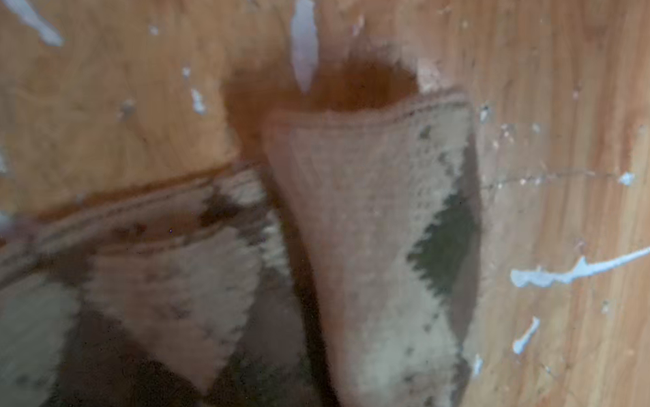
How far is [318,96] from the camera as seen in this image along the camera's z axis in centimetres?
8.3

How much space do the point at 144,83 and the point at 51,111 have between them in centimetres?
1.3

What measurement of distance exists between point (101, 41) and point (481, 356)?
0.10 m

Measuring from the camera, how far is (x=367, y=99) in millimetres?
85

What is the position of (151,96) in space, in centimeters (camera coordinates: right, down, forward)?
(-2.7, -1.6, 7.8)

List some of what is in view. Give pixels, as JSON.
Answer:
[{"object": "beige argyle sock", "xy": [157, 341]}]

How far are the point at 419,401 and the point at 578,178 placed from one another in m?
0.06

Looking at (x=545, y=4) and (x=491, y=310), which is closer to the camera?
(x=545, y=4)

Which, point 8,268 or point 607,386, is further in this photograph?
point 607,386

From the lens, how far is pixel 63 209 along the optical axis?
81 millimetres

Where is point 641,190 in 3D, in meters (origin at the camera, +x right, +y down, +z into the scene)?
(0.082, -0.003, 0.107)

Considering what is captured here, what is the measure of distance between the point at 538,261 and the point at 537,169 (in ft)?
0.07

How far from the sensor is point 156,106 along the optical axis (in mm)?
78

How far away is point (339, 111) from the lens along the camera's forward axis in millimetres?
85

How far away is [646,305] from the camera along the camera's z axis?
0.12 meters

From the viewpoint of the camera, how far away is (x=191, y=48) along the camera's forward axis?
0.08 meters

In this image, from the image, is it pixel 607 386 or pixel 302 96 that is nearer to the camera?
pixel 302 96

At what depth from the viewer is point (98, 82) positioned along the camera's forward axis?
0.248 feet
